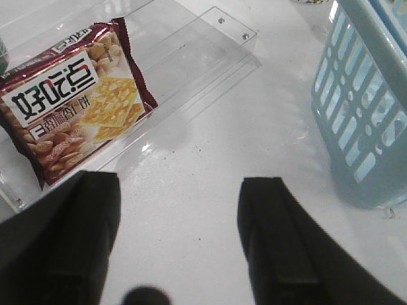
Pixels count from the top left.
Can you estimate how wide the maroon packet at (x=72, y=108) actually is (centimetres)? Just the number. 13.6
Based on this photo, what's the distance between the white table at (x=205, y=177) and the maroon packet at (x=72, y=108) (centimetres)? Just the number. 15.5
